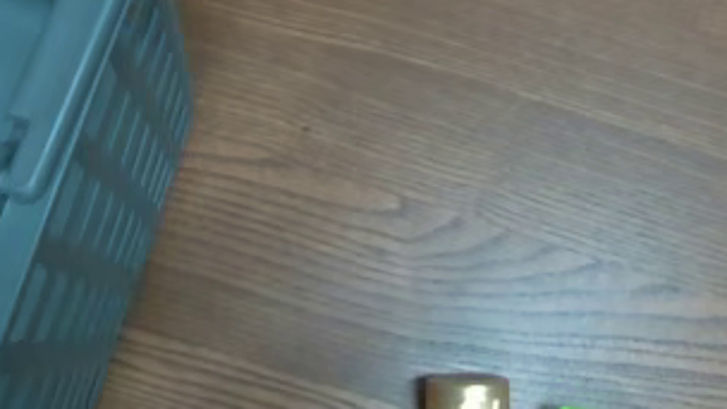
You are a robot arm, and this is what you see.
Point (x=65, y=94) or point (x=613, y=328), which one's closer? Point (x=65, y=94)
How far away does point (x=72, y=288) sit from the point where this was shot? Roughly 323 millimeters
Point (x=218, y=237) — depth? Roughly 474 millimeters
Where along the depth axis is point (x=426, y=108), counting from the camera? Roughly 495 millimeters
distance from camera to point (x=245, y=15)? Roughly 502 millimeters
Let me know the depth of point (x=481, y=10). Roughly 510 millimeters
